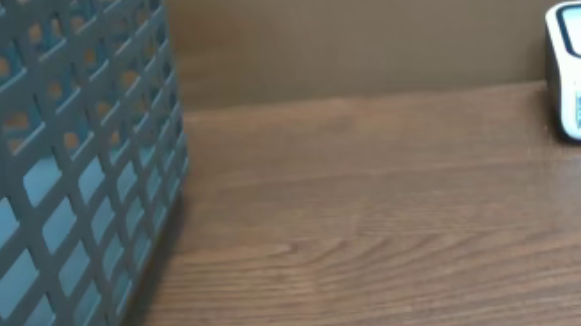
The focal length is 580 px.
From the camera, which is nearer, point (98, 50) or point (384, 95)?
point (98, 50)

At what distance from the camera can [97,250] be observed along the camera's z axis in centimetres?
28.3

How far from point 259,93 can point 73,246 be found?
41.5 cm

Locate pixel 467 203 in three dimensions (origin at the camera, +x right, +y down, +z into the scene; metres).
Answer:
(0.131, 0.030, 0.415)

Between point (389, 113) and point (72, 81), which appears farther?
point (389, 113)

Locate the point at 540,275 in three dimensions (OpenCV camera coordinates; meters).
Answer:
(0.153, 0.069, 0.338)

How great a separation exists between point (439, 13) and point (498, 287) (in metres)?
0.331

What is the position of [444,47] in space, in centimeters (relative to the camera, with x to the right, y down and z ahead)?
(16.2, -12.1, 59.1)

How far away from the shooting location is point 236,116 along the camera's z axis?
2.085 feet

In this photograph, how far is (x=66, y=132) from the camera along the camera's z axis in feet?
0.855

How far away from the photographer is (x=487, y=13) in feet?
1.856

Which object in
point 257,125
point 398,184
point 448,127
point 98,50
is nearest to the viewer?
point 98,50

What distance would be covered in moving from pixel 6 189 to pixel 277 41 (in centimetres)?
44.0

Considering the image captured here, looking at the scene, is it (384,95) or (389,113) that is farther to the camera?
(384,95)

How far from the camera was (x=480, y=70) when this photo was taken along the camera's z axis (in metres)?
0.595

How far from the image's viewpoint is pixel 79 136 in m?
0.274

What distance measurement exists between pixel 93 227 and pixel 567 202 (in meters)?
0.311

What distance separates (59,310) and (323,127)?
0.361 meters

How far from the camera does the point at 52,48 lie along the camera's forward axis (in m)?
0.249

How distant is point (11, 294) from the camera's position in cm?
21.5

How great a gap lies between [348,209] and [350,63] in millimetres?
231

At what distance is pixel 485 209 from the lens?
407mm

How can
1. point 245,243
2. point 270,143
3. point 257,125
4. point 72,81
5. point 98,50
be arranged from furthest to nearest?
point 257,125 > point 270,143 > point 245,243 > point 98,50 > point 72,81
